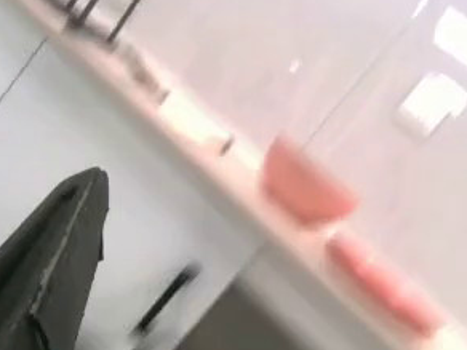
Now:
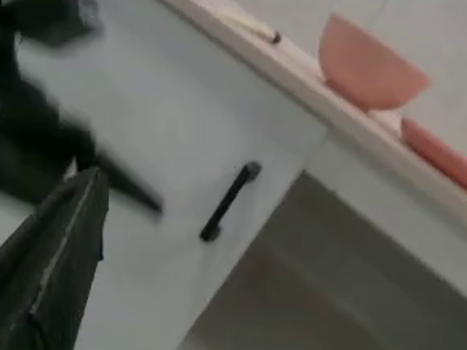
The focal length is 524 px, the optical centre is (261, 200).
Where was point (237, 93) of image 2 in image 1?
[182, 200]
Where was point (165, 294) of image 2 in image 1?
out of view
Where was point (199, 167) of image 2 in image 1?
[139, 264]
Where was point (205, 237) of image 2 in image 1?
[137, 333]
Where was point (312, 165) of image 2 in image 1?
[246, 274]
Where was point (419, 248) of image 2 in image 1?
out of view
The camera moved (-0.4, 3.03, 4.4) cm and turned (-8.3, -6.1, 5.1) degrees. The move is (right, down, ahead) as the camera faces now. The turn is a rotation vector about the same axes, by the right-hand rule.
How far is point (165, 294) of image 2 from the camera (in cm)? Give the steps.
Same point in image 1: out of view, so can't triangulate
Depth: about 59.7 cm
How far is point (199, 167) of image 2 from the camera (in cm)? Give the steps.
Same point in image 1: (139, 264)
Lens distortion: small
Corrected for the turn = (139, 264) rotated by (8.3, 6.1, -5.1) degrees = (200, 195)
Shift in y = 195 - 167 = 28 px
Pixels from centre = 195 - 200 = -5 px
Depth = (focal length * move down - pixels from centre * move ahead) / shift = (524 * 3.03 - (-5) * 4.4) / 28 = (1587.72 - (-22)) / 28 = 1609.72 / 28 = 57.5 cm
